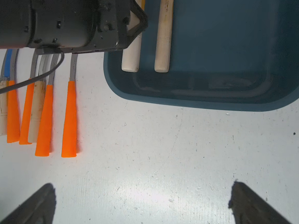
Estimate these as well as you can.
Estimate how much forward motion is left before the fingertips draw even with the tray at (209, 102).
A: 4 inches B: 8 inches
A: 4 inches
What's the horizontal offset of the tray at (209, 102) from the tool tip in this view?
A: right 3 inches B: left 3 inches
A: right 3 inches
